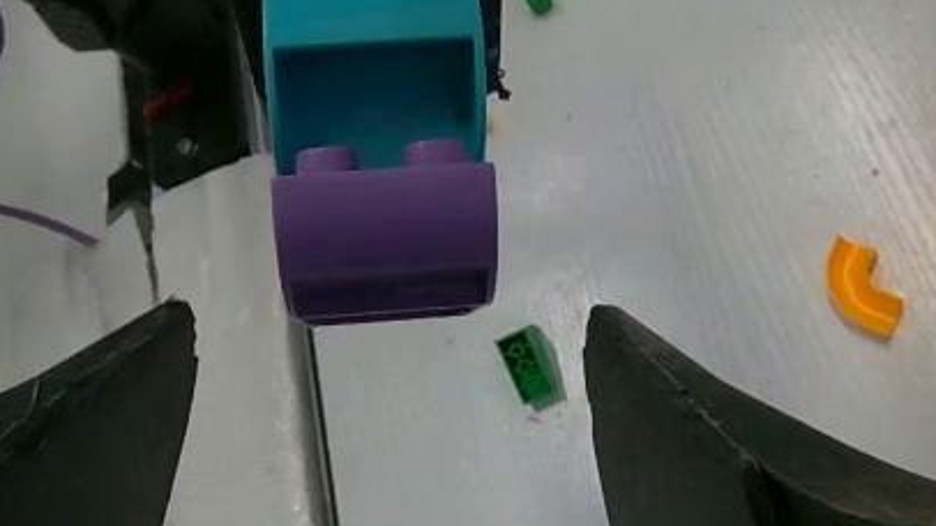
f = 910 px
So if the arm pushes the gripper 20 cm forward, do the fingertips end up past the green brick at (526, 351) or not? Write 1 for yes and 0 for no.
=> 1
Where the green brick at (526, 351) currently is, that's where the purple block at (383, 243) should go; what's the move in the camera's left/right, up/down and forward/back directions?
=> Right by 5.3 cm, then down by 5.9 cm, then forward by 28.2 cm
